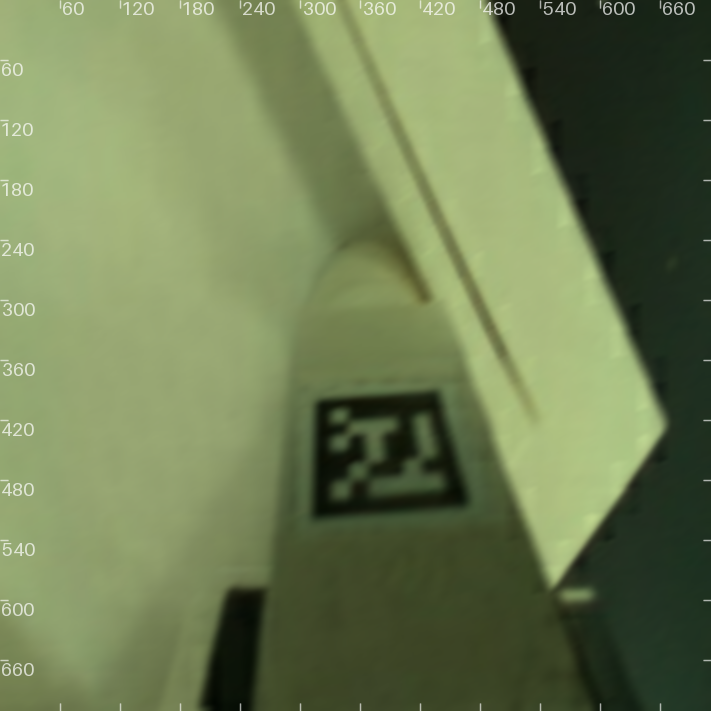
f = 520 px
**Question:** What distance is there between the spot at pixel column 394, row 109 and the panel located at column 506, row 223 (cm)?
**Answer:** Around 2.6 cm.

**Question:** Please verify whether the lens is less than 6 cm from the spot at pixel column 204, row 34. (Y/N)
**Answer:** N.

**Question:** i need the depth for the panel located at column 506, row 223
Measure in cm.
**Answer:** 10.3 cm, roughly.

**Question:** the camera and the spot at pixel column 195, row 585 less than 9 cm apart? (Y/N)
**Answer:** N.

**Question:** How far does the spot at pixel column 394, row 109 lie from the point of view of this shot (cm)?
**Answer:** Estimated at 10.0 cm.

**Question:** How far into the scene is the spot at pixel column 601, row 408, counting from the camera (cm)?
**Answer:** About 10.9 cm from the camera.

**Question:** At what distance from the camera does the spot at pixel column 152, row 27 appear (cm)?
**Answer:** The camera is 12.2 cm from the spot at pixel column 152, row 27.

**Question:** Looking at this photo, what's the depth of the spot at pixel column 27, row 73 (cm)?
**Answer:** 12.4 cm, roughly.

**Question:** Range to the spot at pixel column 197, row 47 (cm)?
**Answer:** Roughly 12.3 cm.

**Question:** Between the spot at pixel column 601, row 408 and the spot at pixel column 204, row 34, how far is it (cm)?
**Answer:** approx 10.1 cm

